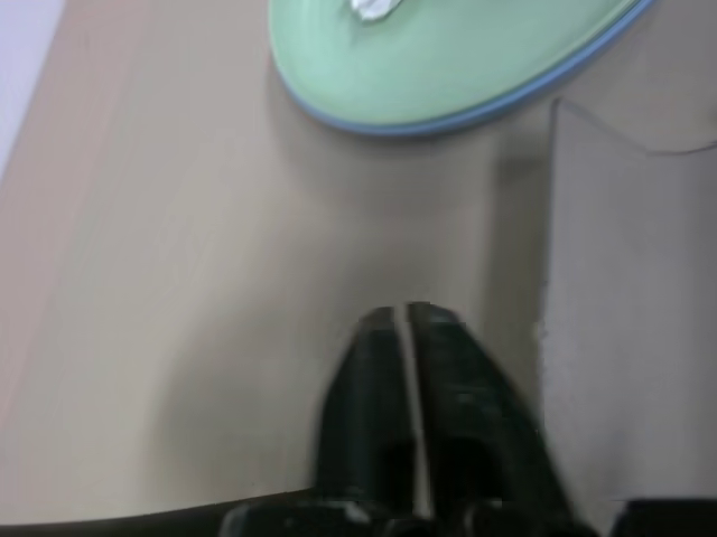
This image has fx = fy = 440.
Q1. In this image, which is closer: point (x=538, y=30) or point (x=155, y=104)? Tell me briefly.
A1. Depth-wise, of point (x=538, y=30) and point (x=155, y=104), the nearer is point (x=538, y=30).

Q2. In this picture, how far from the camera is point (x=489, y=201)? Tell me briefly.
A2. The camera is separated from point (x=489, y=201) by 165 millimeters.

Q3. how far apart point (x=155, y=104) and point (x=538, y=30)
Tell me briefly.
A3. The distance of point (x=155, y=104) from point (x=538, y=30) is about 265 millimeters.

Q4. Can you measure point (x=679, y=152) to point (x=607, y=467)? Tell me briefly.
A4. The vector from point (x=679, y=152) to point (x=607, y=467) has a length of 97 millimeters.

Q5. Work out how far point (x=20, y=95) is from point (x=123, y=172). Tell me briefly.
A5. From point (x=20, y=95) to point (x=123, y=172) it is 263 millimeters.

